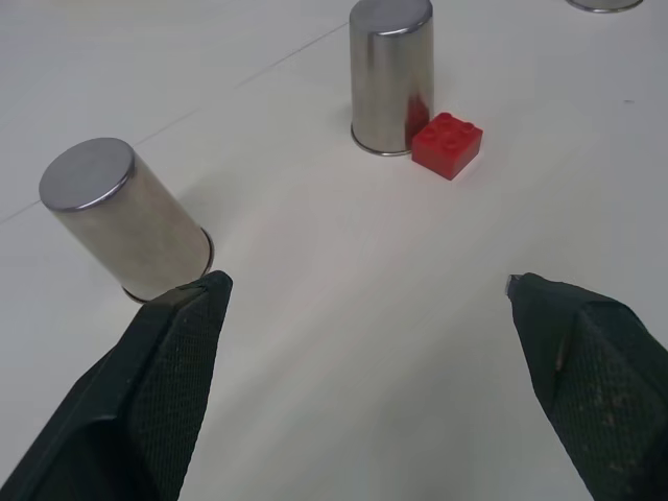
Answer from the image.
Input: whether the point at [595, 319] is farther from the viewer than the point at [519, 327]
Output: No
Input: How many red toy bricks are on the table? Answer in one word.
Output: One
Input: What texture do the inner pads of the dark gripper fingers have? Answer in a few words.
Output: A fine mesh-like grid
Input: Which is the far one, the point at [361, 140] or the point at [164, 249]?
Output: The point at [361, 140]
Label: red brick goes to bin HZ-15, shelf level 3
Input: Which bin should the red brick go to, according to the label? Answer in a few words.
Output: Bin HZ-15
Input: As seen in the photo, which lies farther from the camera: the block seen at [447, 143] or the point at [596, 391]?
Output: The block seen at [447, 143]
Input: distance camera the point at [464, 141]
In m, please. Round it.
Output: 0.25 m
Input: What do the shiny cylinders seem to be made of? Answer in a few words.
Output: Shiny silver metal
